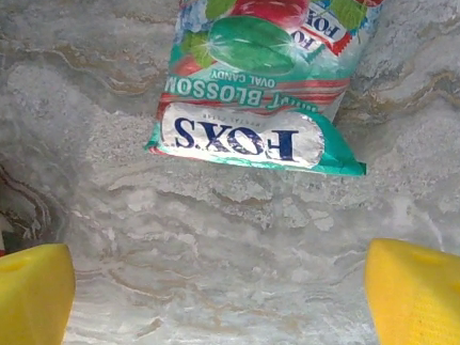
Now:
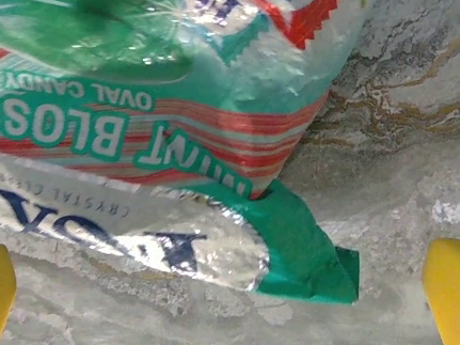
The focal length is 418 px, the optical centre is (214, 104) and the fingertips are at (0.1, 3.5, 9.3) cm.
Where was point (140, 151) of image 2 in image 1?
[268, 103]
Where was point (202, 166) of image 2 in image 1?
[296, 104]
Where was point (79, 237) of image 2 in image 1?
[238, 140]
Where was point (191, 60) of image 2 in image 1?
[294, 63]
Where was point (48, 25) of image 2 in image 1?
[237, 49]
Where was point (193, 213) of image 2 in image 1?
[293, 120]
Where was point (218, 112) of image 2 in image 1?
[304, 81]
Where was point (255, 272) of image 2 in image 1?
[318, 152]
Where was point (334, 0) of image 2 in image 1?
[348, 40]
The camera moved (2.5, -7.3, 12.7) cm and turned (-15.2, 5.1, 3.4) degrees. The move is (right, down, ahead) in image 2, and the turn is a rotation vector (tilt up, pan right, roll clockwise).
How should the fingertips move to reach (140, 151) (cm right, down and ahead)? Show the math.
Match in image 1: (268, 103)
Lens distortion: small
Without the rotation = (268, 103) rotated by (15.2, -5.1, -3.4) degrees = (228, -12)
Shift in y = -12 - 151 = -163 px
Pixels from centre = -12 - 104 = -116 px
Depth = (focal length * move down - pixels from centre * move ahead) / shift = (418 * (-7.3) - (-116) * 12.7) / (-163) = (-3051.4 - (-1473.2)) / (-163) = -1578.2 / (-163) = 9.7 cm
Right of the camera = (x - centre x) * depth / focal length = (140 - 214) * 9.7 / 418 = -1.7 cm
Down from the camera = (y - centre y) * depth / focal length = (151 - 104) * 9.7 / 418 = 1.1 cm
From the fingertips = (right, down, depth) - fingertips = (-1.7, 1.1, 9.7) - (0.1, 3.5, 9.3) = (-1.8, -2.4, 0.4) cm
Between the fingers? no
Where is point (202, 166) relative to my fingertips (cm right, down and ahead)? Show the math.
Match in image 1: (296, 104)
Lens distortion: small
Without the rotation = (296, 104) rotated by (15.2, -5.1, -3.4) degrees = (257, -13)
Shift in y = -13 - 166 = -179 px
Pixels from centre = -13 - 104 = -117 px
Depth = (focal length * move down - pixels from centre * move ahead) / shift = (418 * (-7.3) - (-117) * 12.7) / (-179) = (-3051.4 - (-1485.9)) / (-179) = -1565.5 / (-179) = 8.7 cm
Right of the camera = (x - centre x) * depth / focal length = (202 - 214) * 8.7 / 418 = -0.2 cm
Down from the camera = (y - centre y) * depth / focal length = (166 - 104) * 8.7 / 418 = 1.3 cm
From the fingertips = (right, down, depth) - fingertips = (-0.2, 1.3, 8.7) - (0.1, 3.5, 9.3) = (-0.3, -2.2, -0.6) cm
Between the fingers? no
